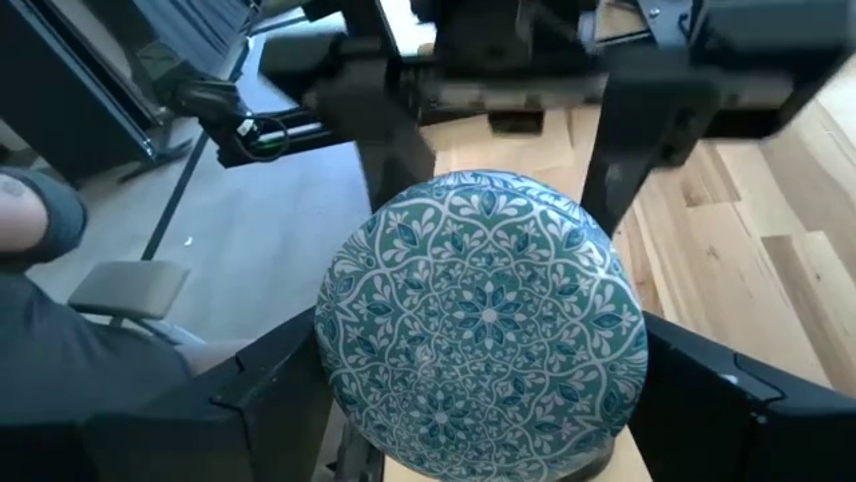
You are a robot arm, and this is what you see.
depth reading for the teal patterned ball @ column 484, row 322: 7.6 cm
